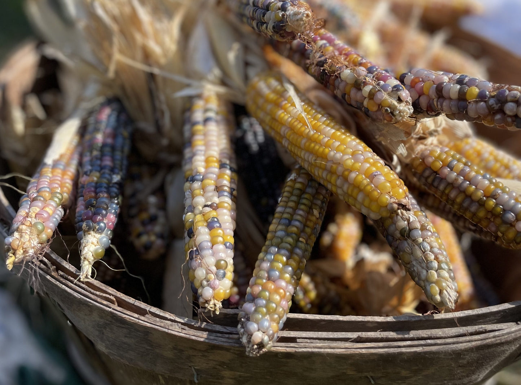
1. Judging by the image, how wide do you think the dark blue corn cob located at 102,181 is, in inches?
1.0 in
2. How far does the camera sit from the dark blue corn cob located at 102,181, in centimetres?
30.6 cm
